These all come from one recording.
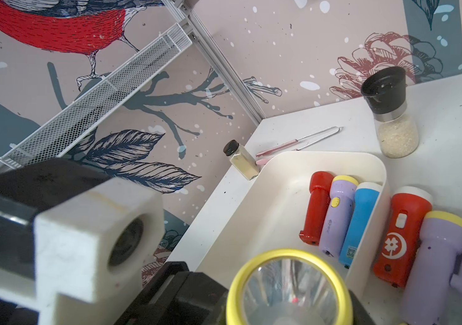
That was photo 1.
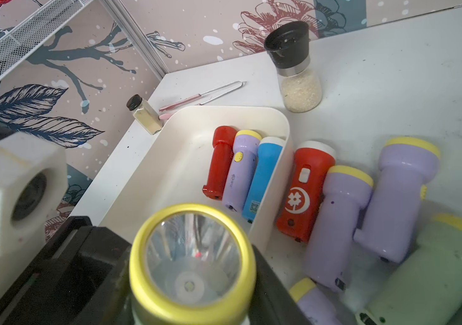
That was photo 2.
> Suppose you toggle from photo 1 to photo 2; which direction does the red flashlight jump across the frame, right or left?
left
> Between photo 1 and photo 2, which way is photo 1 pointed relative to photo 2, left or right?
left
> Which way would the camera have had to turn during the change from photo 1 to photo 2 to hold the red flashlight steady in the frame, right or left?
left
